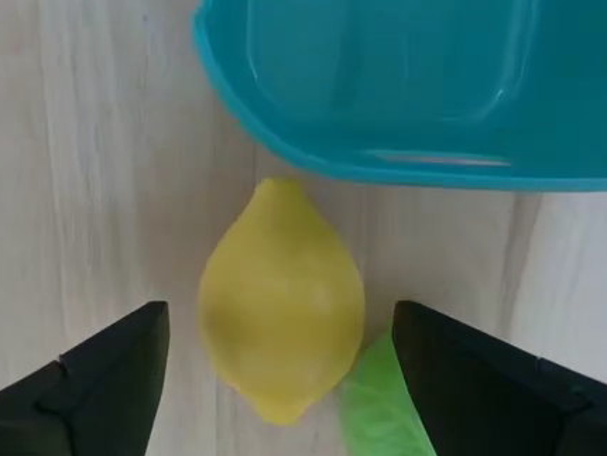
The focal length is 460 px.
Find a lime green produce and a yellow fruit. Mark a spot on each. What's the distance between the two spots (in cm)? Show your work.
Lime green produce: pixel (386, 436), depth ≈ 12.5 cm
Yellow fruit: pixel (283, 297), depth ≈ 11.6 cm
Difference across the image ≈ 4.9 cm
Depth difference = 12.5 - 11.6 = 0.9 cm
Distance = √(difference across the image² + depth difference²) = √(4.9² + 0.9²) = 5.0 cm
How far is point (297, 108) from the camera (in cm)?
12.9
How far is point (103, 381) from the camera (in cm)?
6.9
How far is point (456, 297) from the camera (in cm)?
14.7
